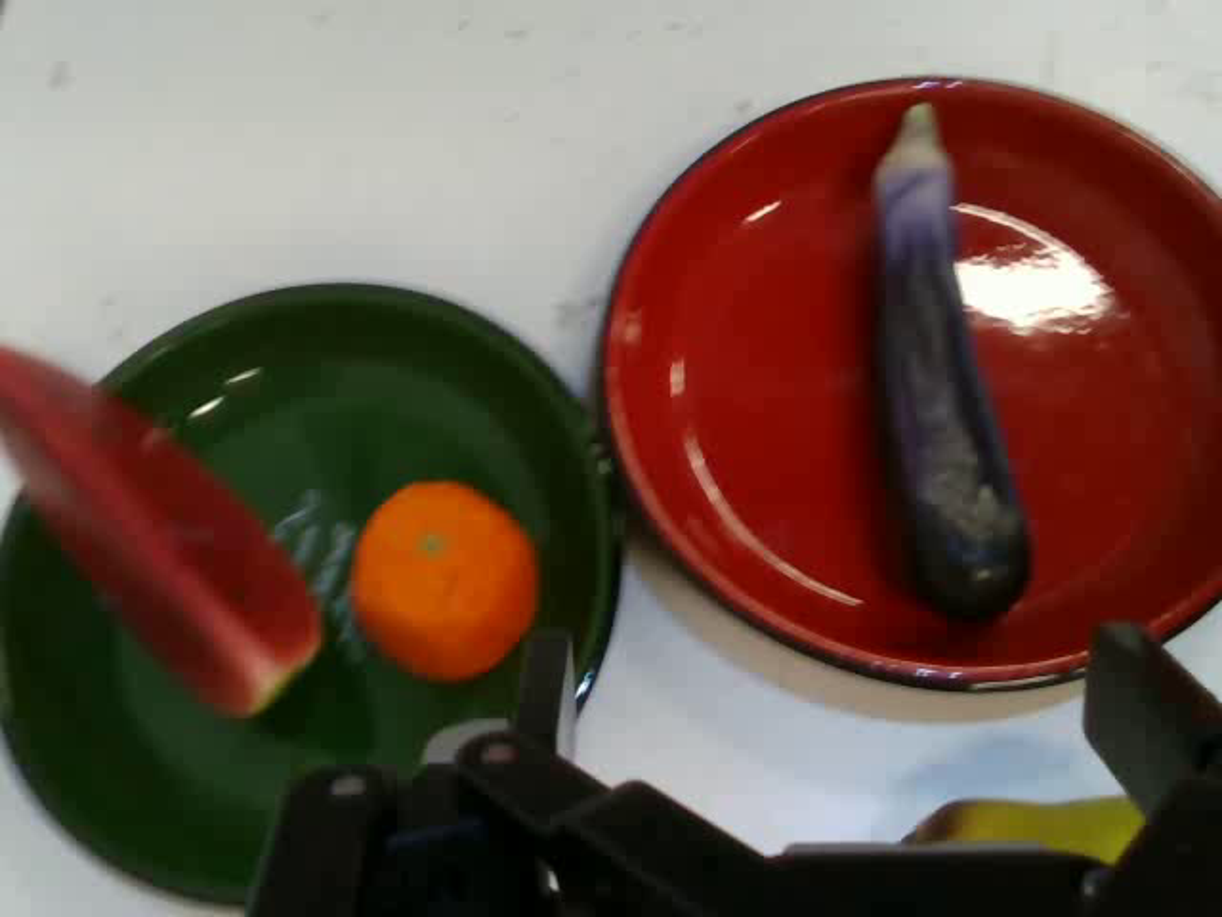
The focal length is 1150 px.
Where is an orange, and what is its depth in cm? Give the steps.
Pixel: (443, 579)
Endpoints: (388, 654), (499, 506)
Size in pixels = sqrt((499 - 388)^2 + (654 - 506)^2) = 185 px
Physical size ≈ 6.2 cm
Distance from the camera = focal length * physical size / size in pixels = 1150 * 6.2 / 185 = 38.5 cm
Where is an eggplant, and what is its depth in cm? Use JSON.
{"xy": [944, 411], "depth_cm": 39.6}
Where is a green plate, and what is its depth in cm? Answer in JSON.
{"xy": [287, 402], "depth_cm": 45.7}
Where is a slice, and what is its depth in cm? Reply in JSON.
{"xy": [165, 535], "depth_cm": 36.8}
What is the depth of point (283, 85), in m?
0.529
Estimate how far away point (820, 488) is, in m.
0.428
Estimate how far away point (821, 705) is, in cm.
39.8
